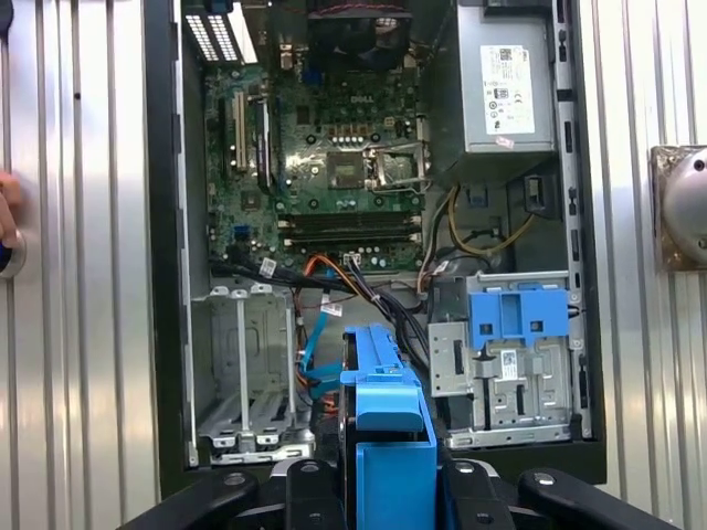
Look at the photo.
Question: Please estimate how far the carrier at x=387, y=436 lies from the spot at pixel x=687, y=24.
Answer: Close to 27.8 inches.

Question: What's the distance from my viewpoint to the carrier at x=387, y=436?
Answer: Roughly 4.6 inches from the viewpoint.

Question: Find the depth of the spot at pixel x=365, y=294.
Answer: Approximately 17.7 inches.

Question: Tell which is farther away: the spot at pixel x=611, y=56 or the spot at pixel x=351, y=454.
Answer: I'd go with the spot at pixel x=611, y=56.

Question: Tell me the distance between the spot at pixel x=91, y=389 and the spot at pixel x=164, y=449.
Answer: That's roughly 8.9 inches.

